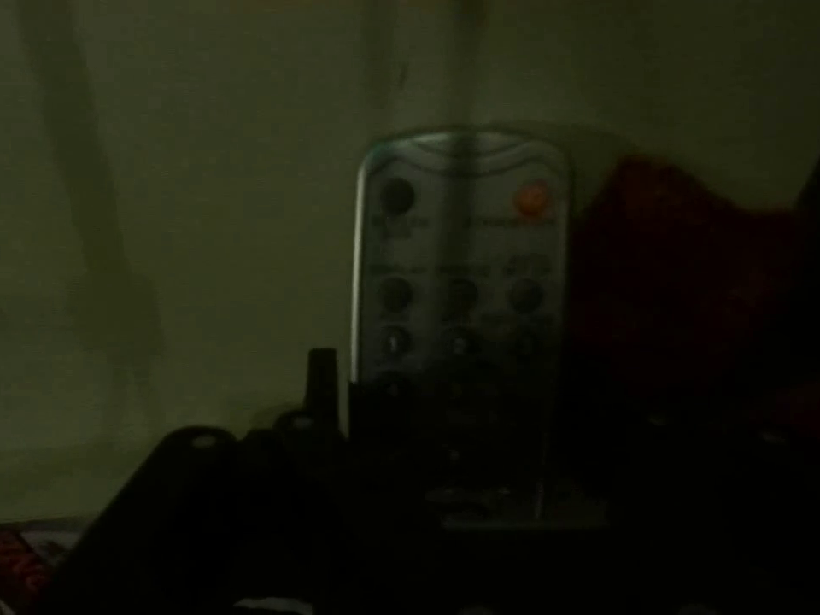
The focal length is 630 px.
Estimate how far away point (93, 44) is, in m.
0.137
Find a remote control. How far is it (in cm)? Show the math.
Location: (464, 195)
Opposite edges: (353, 312), (561, 320)
Size in pixels = √((561 - 353)² + (320 - 312)²) = 208 px
Actual size ≈ 4.5 cm
Depth = focal length × actual size / size in pixels = 630 × 4.5 / 208 = 13.6 cm
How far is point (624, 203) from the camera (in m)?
0.142
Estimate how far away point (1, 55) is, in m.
0.140
